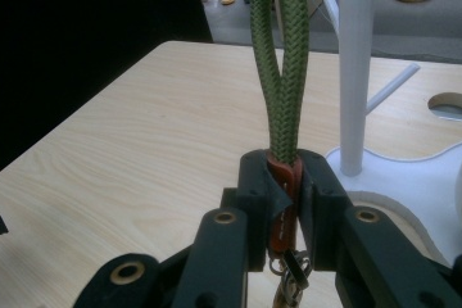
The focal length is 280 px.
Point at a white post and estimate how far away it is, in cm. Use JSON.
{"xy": [362, 13], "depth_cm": 15.8}
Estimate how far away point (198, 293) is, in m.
0.048
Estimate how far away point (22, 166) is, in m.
0.417
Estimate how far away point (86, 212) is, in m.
0.329
